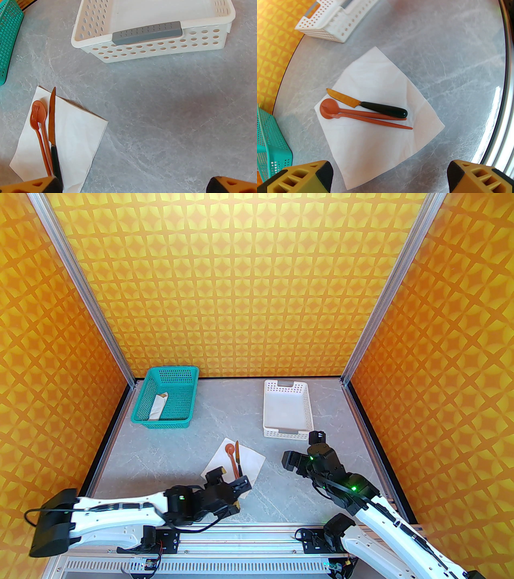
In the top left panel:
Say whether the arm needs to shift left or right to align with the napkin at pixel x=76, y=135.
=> Left.
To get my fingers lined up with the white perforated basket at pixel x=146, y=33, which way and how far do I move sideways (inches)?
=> 0.6 in to the right.
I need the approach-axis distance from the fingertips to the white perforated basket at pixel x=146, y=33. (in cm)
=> 14.1 cm.
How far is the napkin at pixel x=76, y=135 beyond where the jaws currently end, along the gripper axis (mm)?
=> 160 mm.
